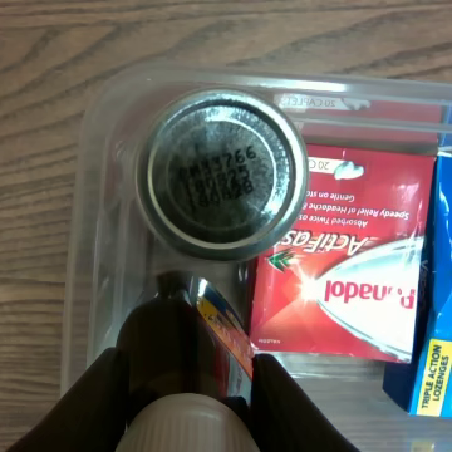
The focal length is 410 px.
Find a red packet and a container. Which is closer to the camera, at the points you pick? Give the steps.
Red packet: at (334, 296), depth ≈ 16.9 cm
Container: at (382, 114), depth ≈ 19.8 cm
Compare the depths: 16.9 < 19.8
Closer to the camera: red packet
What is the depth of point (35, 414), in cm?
21.3
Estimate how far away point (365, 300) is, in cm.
16.9
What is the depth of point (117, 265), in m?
0.205
